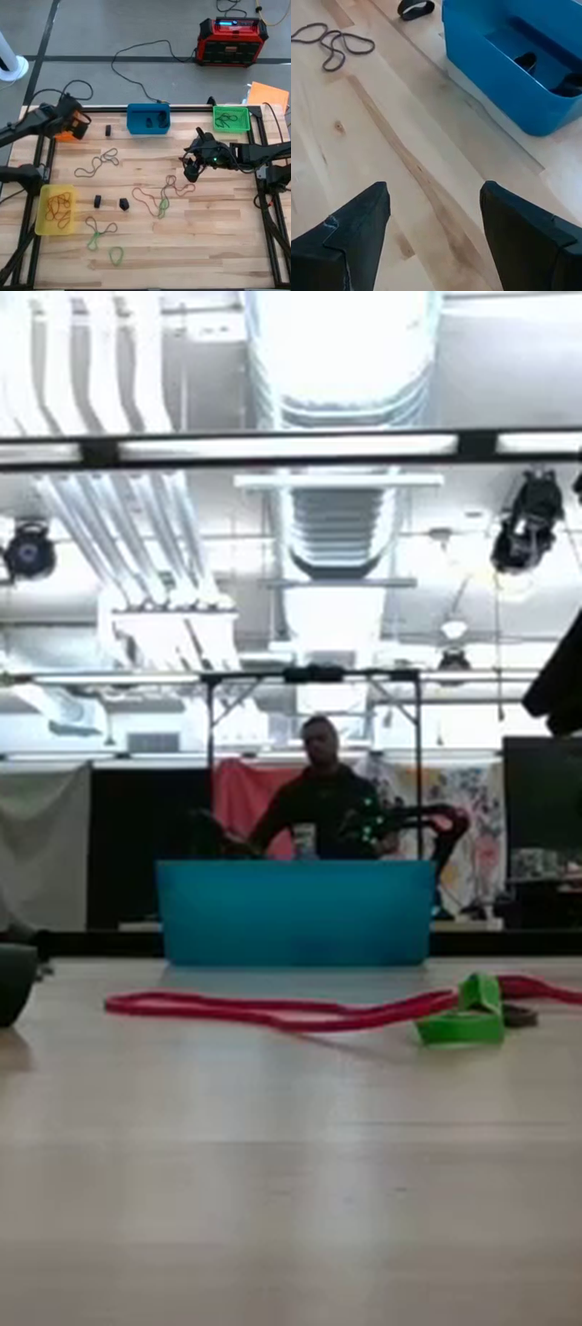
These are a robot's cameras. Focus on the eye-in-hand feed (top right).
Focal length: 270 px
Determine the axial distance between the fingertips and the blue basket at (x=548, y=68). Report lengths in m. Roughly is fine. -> Estimated 0.25 metres.
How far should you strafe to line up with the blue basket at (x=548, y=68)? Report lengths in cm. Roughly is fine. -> I'd say 15 centimetres right.
